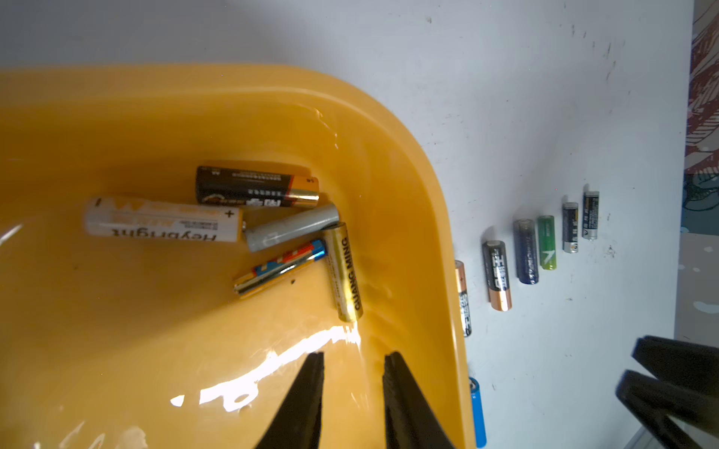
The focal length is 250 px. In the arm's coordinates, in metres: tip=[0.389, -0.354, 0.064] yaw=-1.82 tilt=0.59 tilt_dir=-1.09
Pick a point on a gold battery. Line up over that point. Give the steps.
Gold battery: pixel (345, 290)
Spot straight below the gripper: (319, 313)
Offset right in the picture ≈ 0.011 m
Offset up in the picture ≈ 0.013 m
Picture right, in the arm's axes = (cos(yaw), sin(yaw)) = (cos(-1.82), sin(-1.82)) = (-0.247, -0.969)
Picture up, in the arm's axes = (-sin(yaw), cos(yaw)) = (0.969, -0.247)
Move = offset right · picture right + offset up · picture up = 0.011 · (-0.247, -0.969) + 0.013 · (0.969, -0.247) = (0.010, -0.014) m
Target = tip + move = (0.389, -0.354) + (0.010, -0.014) = (0.399, -0.368) m
Length of the move = √(0.010² + (-0.014)²) = 0.017 m
Lined up to begin with (within 0.02 m)? 0.017 < 0.02, so yes
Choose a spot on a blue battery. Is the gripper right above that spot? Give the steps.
Blue battery: pixel (525, 236)
Spot straight below the gripper: (319, 313)
Offset right in the picture ≈ 0.159 m
Offset up in the picture ≈ 0.029 m
Picture right, in the arm's axes = (cos(yaw), sin(yaw)) = (cos(-1.82), sin(-1.82)) = (-0.247, -0.969)
Picture up, in the arm's axes = (-sin(yaw), cos(yaw)) = (0.969, -0.247)
Move = offset right · picture right + offset up · picture up = 0.159 · (-0.247, -0.969) + 0.029 · (0.969, -0.247) = (-0.011, -0.161) m
Target = tip + move = (0.389, -0.354) + (-0.011, -0.161) = (0.378, -0.515) m
Length of the move = √((-0.011)² + (-0.161)²) = 0.161 m
Lined up (within 0.02 m)? 0.161 ≥ 0.02, so no
